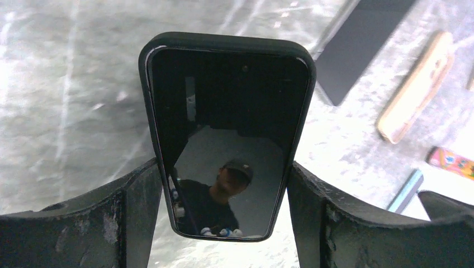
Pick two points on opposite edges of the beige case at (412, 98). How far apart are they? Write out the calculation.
Physical size ~ 17.6 cm
Opposite edges: (385, 139), (452, 38)
Size in the image = sqrt((452 - 385)**2 + (139 - 38)**2) = 121 px
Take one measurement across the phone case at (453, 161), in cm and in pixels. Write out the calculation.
Physical size ~ 3.7 cm
Opposite edges: (450, 171), (456, 154)
Size in the image = sqrt((456 - 450)**2 + (171 - 154)**2) = 18 px
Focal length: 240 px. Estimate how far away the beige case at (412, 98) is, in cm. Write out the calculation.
Depth = focal length * physical size / size in the image = 240 * 17.6 / 121 = 34.9 cm
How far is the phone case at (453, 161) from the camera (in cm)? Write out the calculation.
Depth = focal length * physical size / size in the image = 240 * 3.7 / 18 = 49.3 cm
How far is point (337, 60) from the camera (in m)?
0.23
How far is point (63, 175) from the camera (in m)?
0.13
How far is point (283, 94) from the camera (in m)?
0.10
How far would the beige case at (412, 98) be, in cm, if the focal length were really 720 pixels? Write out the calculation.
Depth = focal length * physical size / size in the image = 720 * 17.6 / 121 = 104.7 cm
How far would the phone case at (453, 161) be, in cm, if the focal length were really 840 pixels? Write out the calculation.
Depth = focal length * physical size / size in the image = 840 * 3.7 / 18 = 172.7 cm
